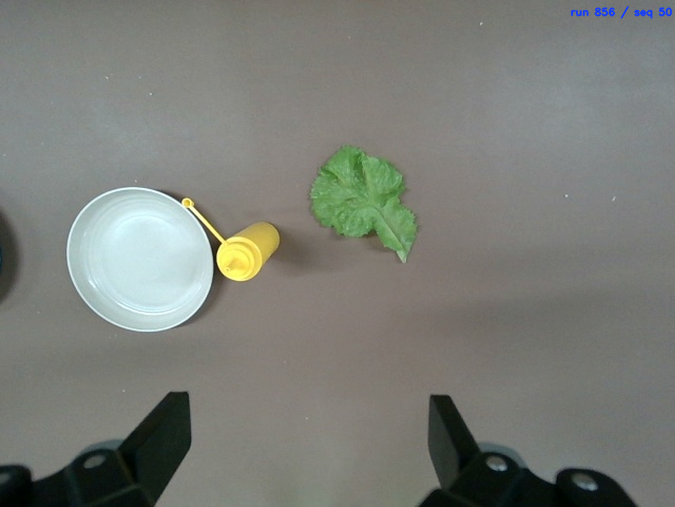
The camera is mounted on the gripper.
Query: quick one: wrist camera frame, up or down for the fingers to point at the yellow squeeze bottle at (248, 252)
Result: up
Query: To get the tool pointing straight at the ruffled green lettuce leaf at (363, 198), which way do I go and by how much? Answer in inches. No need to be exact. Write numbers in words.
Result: right by two inches, then up by four inches
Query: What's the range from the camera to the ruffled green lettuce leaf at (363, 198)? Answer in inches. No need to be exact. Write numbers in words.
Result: twenty-one inches
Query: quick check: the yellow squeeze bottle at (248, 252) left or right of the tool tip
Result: left
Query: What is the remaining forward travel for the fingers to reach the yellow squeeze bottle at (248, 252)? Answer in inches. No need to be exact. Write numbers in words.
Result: ten inches
